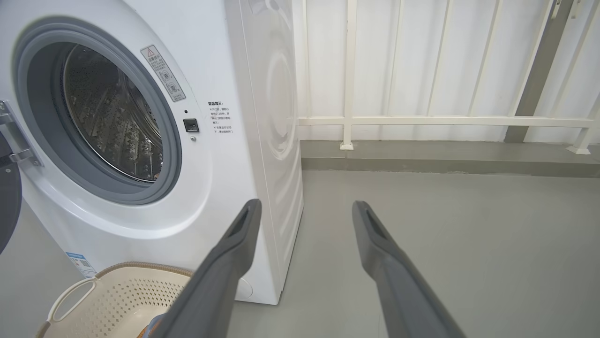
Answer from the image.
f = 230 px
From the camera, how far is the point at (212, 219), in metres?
0.406 m
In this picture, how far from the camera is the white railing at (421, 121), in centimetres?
96.5 cm
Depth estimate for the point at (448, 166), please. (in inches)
37.5 in
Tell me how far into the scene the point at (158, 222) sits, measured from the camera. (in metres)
0.458 m
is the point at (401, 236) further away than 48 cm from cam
yes
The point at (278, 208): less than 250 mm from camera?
no
